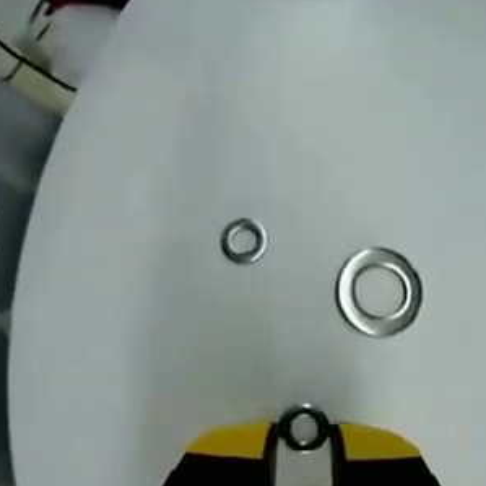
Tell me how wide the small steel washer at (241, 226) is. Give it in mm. 19 millimeters
